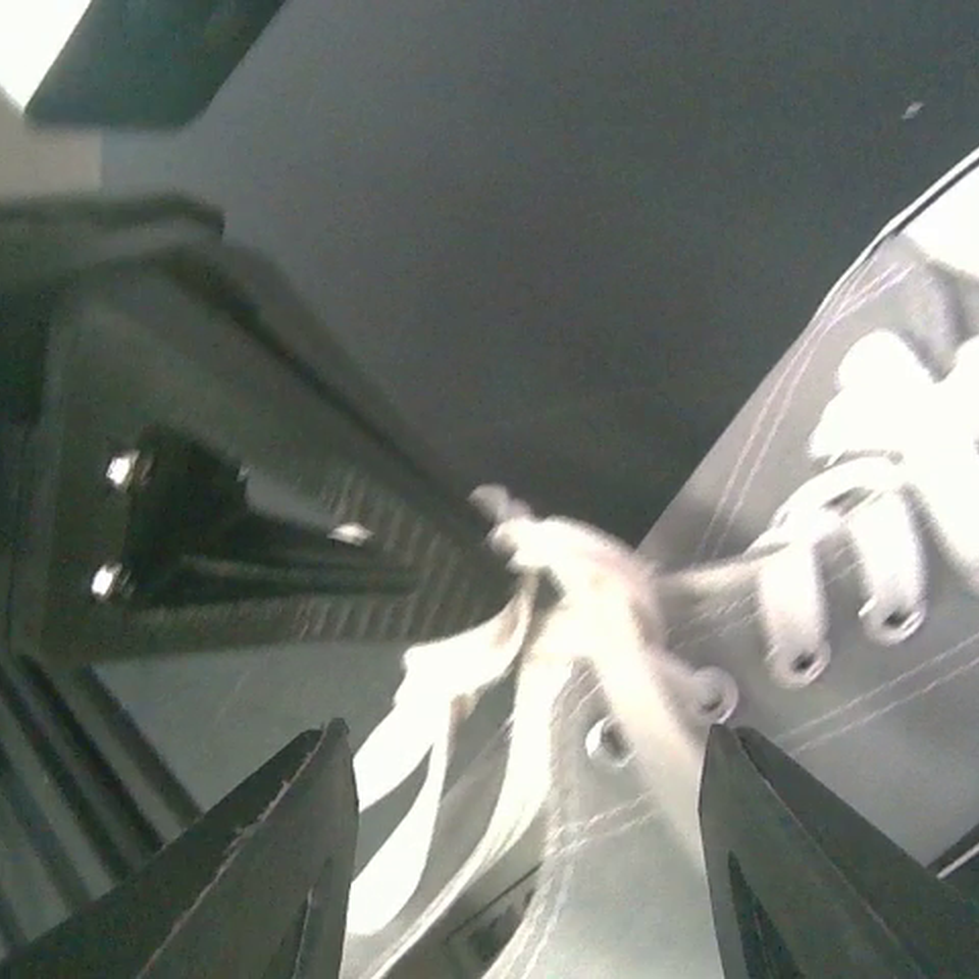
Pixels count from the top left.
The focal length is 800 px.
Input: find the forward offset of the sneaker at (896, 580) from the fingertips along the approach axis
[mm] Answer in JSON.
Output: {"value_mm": 33}
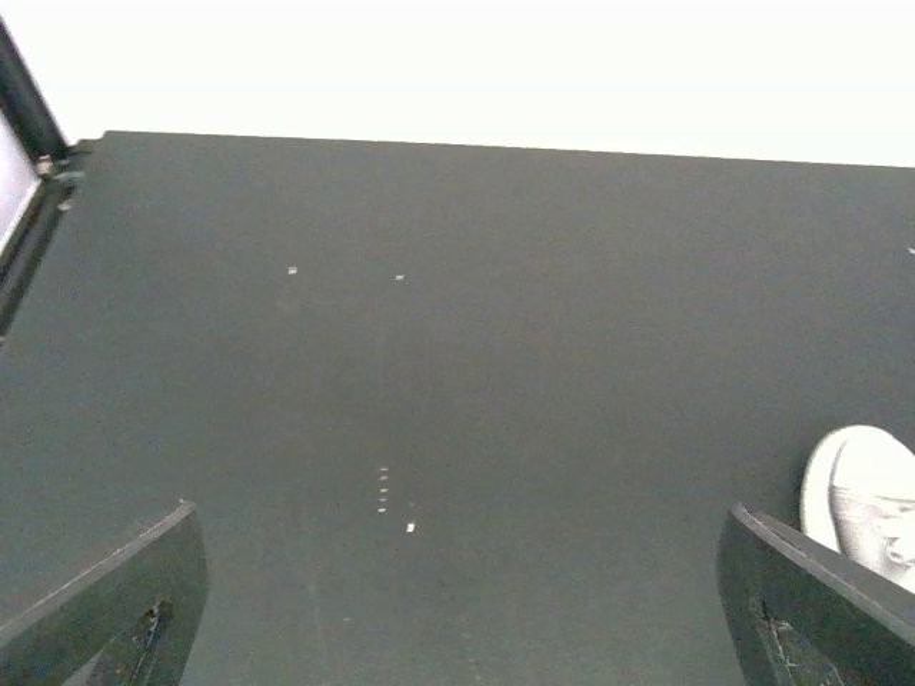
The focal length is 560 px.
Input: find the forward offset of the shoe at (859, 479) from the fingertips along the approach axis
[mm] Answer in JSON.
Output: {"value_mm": 222}
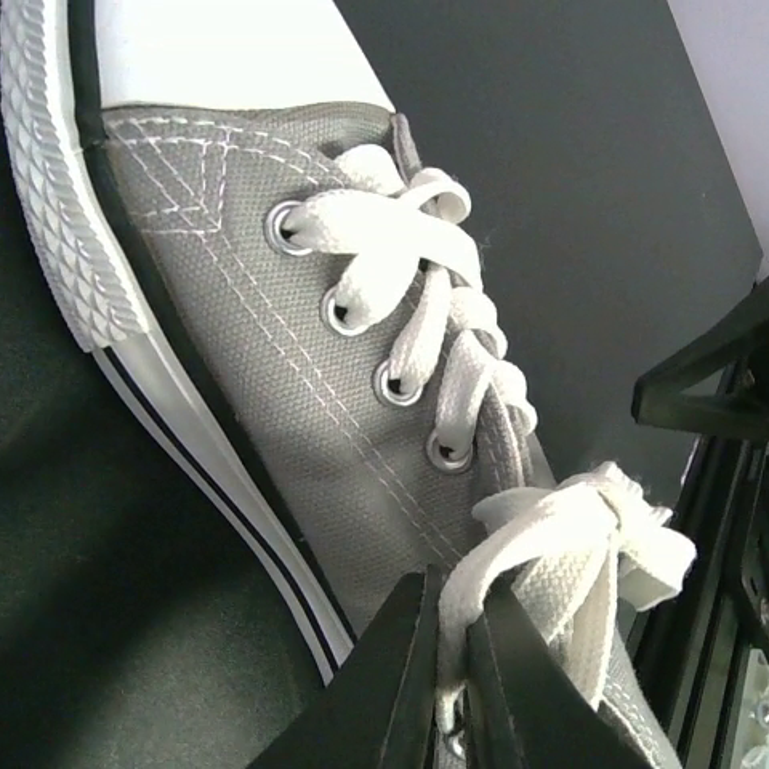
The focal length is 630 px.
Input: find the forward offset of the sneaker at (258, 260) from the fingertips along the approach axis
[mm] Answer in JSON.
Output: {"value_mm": 29}
